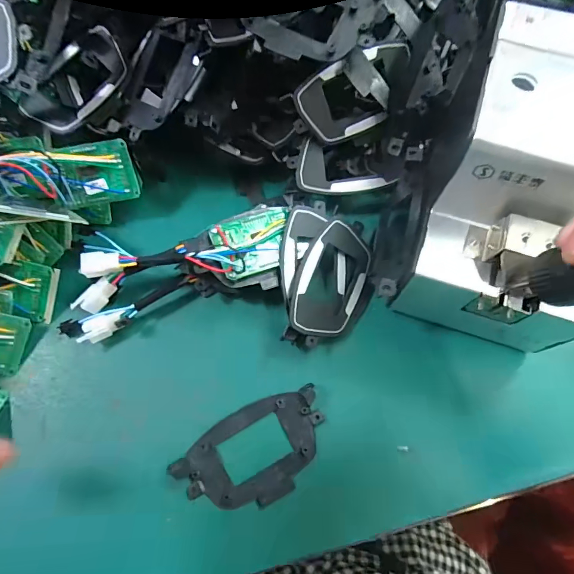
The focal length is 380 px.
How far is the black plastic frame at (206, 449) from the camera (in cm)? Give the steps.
Endpoints: (187, 495), (324, 416)
True span ≈ 12.2 cm
Span in the image = √((324 - 187)² + (495 - 416)²) = 158 px
Distance = focal length × true span / span in the image = 380 × 12.2 / 158 = 29.3 cm
